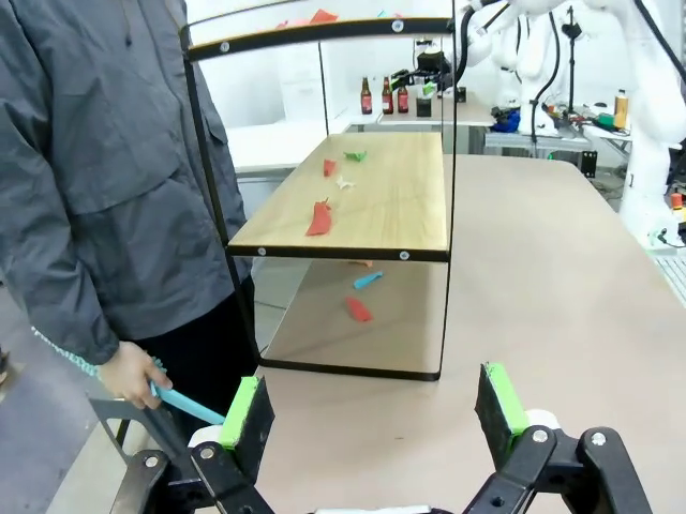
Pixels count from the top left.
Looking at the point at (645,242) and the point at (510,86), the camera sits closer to the point at (645,242).
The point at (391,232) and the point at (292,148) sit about 98.5 cm from each other.
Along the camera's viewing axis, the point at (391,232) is 34.1 cm out.
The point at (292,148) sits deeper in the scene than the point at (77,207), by 79.3 cm.
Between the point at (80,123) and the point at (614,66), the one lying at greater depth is the point at (614,66).
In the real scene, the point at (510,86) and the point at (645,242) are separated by 224.6 cm, point to point.
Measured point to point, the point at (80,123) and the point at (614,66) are 402.4 cm apart.
